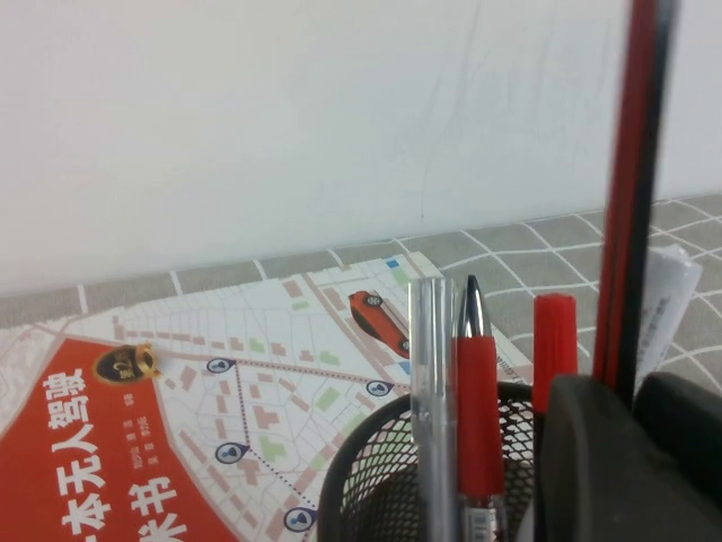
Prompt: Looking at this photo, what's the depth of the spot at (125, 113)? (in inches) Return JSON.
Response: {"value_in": 13.7}

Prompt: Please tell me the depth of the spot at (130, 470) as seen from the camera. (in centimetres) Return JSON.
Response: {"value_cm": 27.4}

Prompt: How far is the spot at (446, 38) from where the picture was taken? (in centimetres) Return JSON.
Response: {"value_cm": 38.9}

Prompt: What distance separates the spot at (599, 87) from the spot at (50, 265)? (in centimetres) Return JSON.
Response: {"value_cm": 35.8}

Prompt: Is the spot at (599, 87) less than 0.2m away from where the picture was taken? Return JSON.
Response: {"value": false}

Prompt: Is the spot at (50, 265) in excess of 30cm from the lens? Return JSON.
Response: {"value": true}

